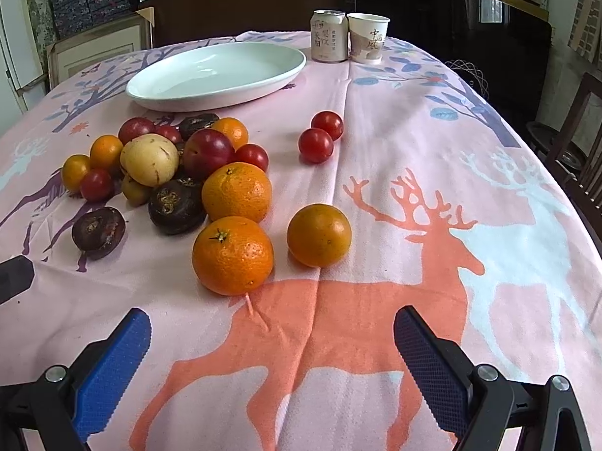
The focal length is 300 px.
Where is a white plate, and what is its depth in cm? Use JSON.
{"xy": [218, 74], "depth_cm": 42.8}
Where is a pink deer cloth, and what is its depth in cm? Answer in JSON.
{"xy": [394, 136], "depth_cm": 27.0}
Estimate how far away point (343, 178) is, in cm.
23.6
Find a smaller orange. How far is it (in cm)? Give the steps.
Pixel: (318, 242)
Endpoints: (286, 236), (352, 236)
Apparent size = 352 - 286 = 66 px
True size ≈ 3.7 cm
Depth = focal length · true size / apparent size = 300 · 3.7 / 66 = 16.8 cm
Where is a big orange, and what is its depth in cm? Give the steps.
Pixel: (232, 256)
Endpoints: (192, 256), (274, 256)
Apparent size = 274 - 192 = 82 px
True size ≈ 4.4 cm
Depth = focal length · true size / apparent size = 300 · 4.4 / 82 = 16.1 cm
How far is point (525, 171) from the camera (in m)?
0.22
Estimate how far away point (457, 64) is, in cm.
95.9
